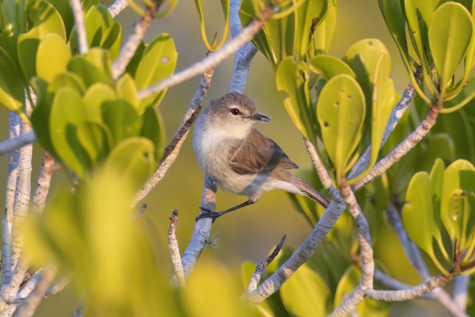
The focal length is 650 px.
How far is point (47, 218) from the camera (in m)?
0.293
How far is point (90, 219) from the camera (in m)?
0.289
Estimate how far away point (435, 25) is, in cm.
41.2
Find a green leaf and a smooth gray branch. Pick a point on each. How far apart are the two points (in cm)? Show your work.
Green leaf: at (380, 104), depth ≈ 37.0 cm
Smooth gray branch: at (209, 58), depth ≈ 36.5 cm
Difference in the image plane ≈ 10.0 cm
Depth difference = 37.0 - 36.5 = 0.5 cm
Distance = √(difference in the image plane² + depth difference²) = √(10.0² + 0.5²) = 10.0 cm
